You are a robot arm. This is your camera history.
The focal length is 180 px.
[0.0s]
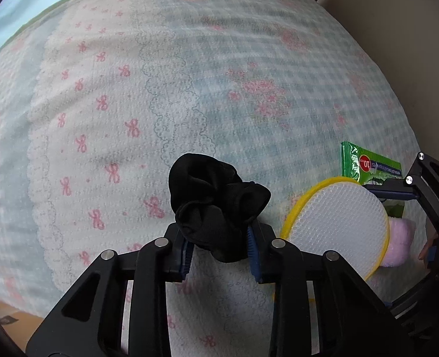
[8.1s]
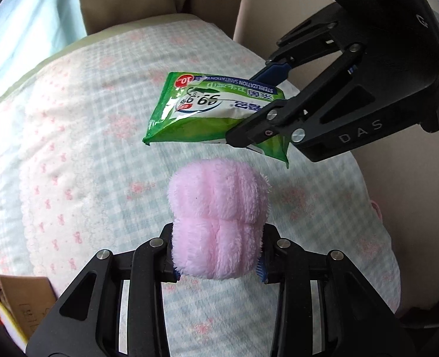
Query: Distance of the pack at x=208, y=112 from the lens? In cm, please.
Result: The pack at x=208, y=112 sits about 12.2 centimetres away.
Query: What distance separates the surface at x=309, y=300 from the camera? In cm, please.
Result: Close to 5.1 centimetres.
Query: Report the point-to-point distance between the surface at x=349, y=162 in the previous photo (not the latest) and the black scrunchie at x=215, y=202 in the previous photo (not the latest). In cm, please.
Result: Roughly 14.4 centimetres in a straight line.
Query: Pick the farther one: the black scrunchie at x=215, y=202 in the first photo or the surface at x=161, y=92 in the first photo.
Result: The surface at x=161, y=92 in the first photo, by depth.
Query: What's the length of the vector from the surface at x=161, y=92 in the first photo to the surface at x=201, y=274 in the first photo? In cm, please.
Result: About 13.9 centimetres apart.
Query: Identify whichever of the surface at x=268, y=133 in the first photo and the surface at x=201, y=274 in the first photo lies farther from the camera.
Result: That's the surface at x=268, y=133 in the first photo.
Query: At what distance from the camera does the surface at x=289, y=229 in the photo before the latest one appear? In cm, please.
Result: Estimated at 12.2 centimetres.
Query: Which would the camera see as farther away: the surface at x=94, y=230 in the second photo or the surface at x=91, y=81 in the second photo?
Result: the surface at x=91, y=81 in the second photo
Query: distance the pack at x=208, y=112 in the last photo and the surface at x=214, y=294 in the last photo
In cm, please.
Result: 17.9 centimetres
